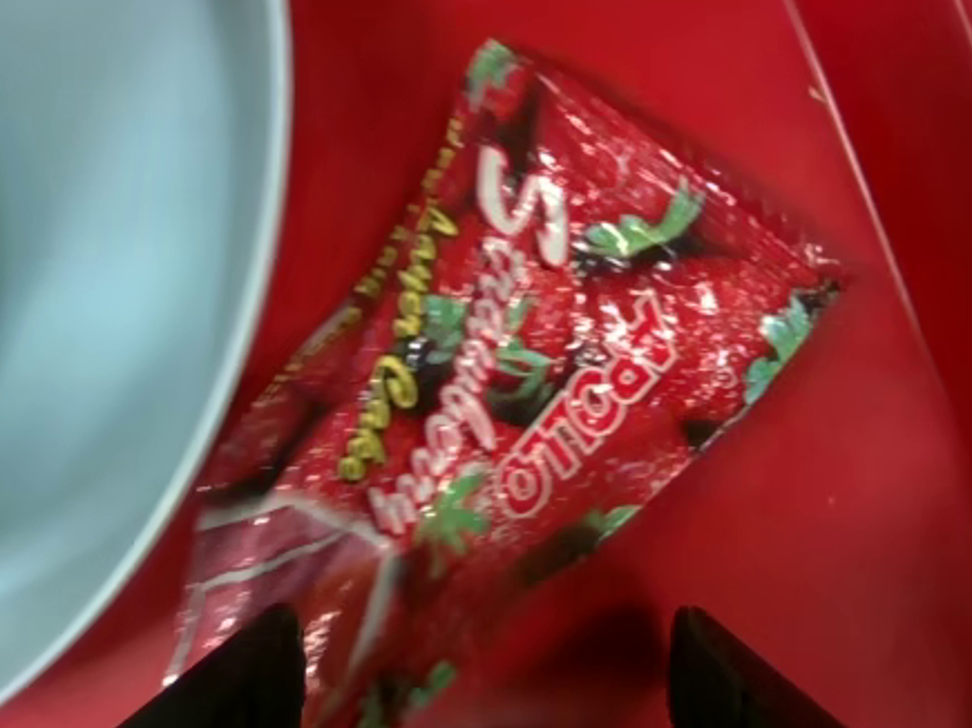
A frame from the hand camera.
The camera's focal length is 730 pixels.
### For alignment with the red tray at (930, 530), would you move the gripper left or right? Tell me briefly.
Hmm, right.

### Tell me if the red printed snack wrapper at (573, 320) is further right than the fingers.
yes

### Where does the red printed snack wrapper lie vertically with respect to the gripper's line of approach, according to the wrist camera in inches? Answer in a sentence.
Nudge it 1.5 inches up.

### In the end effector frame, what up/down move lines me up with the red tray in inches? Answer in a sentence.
Jog 0.4 inches up.

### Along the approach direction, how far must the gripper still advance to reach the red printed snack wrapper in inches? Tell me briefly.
0.6 inches more.

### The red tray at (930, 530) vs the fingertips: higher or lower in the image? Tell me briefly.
In the image, the red tray at (930, 530) appears higher than the fingertips.

